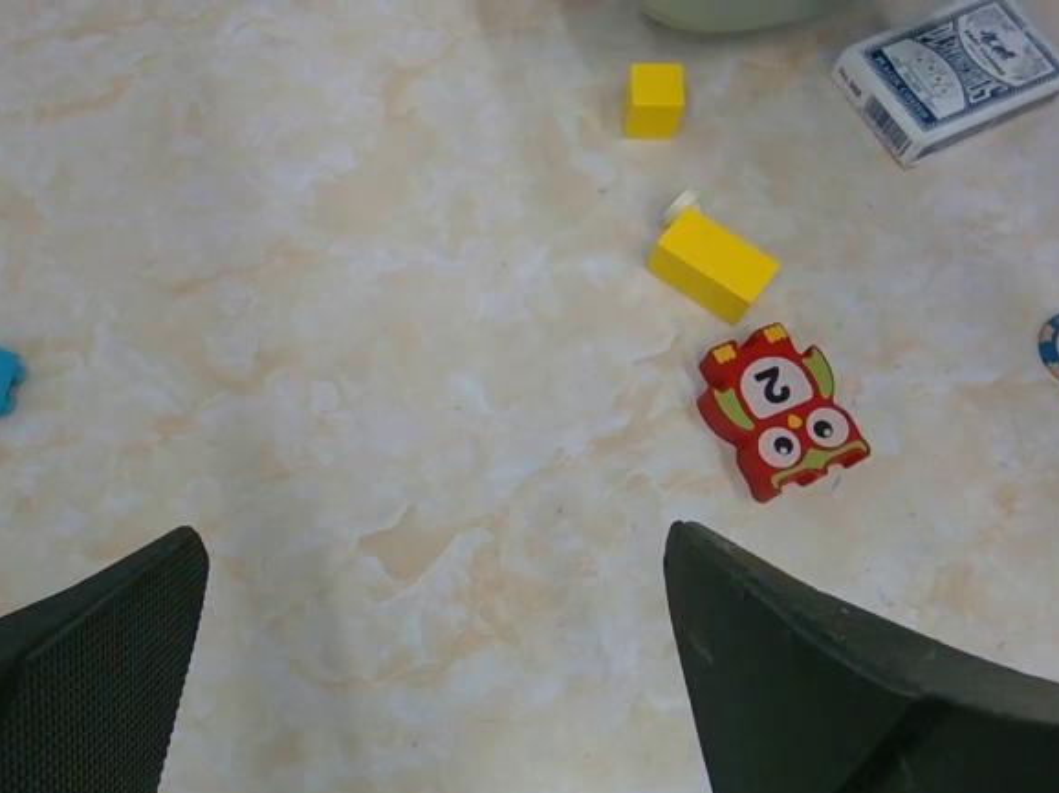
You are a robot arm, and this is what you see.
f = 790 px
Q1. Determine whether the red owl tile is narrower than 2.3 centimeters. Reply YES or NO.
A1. NO

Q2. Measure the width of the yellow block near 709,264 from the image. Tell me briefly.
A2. About 3.2 centimeters.

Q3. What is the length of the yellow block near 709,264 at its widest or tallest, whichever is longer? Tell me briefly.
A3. close to 5.0 centimeters

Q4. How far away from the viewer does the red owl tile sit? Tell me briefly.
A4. It's about 33.9 centimeters away.

